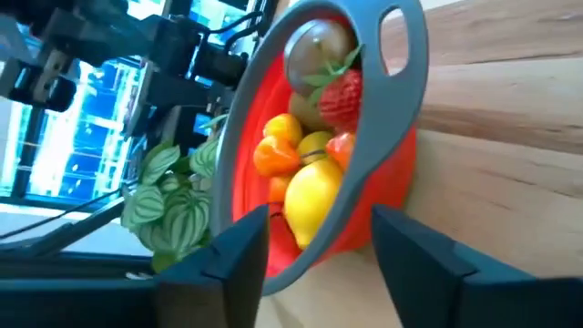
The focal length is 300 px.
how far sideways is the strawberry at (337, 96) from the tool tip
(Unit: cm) 0.9 centimetres right
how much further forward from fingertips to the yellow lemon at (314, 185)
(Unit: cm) 5.6 centimetres
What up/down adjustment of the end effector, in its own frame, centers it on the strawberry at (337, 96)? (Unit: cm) 3.6 centimetres up
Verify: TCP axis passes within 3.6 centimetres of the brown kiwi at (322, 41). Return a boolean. false
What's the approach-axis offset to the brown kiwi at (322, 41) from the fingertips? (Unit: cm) 8.9 centimetres
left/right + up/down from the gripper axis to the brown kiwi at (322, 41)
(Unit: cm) 0.4 centimetres right; 6.2 centimetres up
